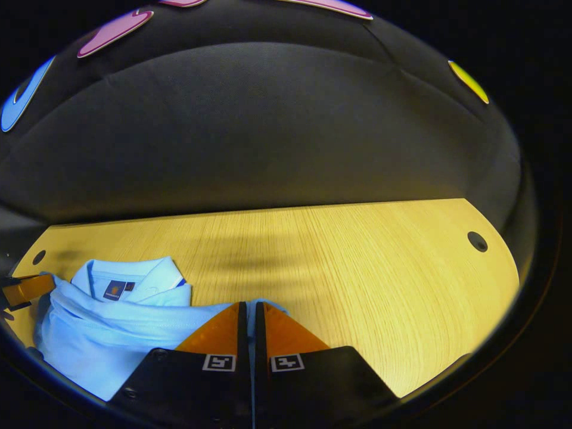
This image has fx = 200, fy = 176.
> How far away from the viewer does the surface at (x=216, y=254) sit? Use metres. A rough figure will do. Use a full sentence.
Relative to the camera, the surface at (x=216, y=254) sits at a depth of 0.20 metres.
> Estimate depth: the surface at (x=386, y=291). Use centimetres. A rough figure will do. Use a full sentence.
The range from the camera to the surface at (x=386, y=291) is 16 centimetres.
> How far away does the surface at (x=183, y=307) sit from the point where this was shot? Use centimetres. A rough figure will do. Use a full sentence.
The camera is separated from the surface at (x=183, y=307) by 13 centimetres.
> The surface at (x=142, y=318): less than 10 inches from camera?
Yes
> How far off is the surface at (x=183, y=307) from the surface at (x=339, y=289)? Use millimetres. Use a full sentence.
The Euclidean distance from the surface at (x=339, y=289) to the surface at (x=183, y=307) measures 144 millimetres.
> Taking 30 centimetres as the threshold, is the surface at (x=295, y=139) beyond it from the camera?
No
